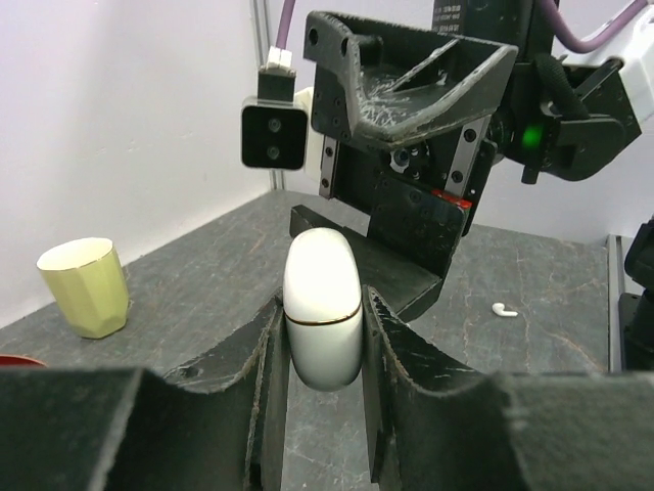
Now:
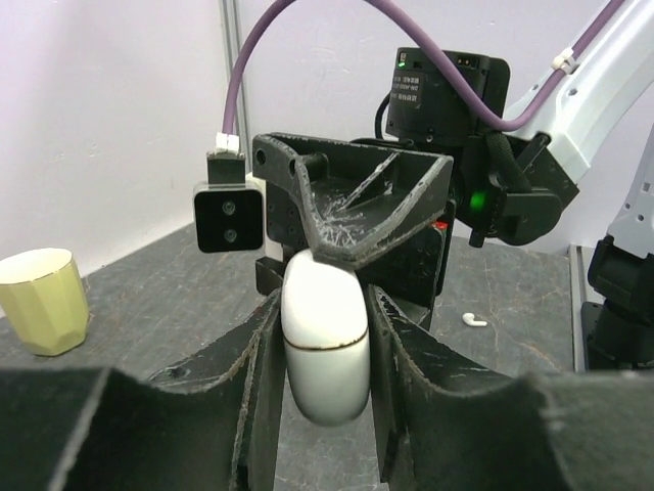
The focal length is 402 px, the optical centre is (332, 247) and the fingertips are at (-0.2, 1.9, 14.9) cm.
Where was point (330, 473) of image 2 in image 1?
[356, 455]
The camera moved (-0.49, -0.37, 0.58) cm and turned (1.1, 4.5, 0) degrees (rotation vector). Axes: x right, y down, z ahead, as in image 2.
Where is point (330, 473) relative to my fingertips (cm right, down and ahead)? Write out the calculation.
Match in image 1: (356, 455)
Lens distortion: small
Corrected for the turn = (356, 455) rotated by (-1.1, -4.5, 0) degrees = (324, 465)
Disparity in y = 465 - 473 = -8 px, too small to triangulate
Depth: about 34.8 cm
Right of the camera: about -0.2 cm
Down from the camera: about 19.8 cm
From the fingertips = (right, down, depth) - fingertips = (-0.2, 19.8, 34.8) - (-0.2, 1.9, 14.9) = (0.0, 17.9, 19.9) cm
Would closing now pinch that exact spot? no
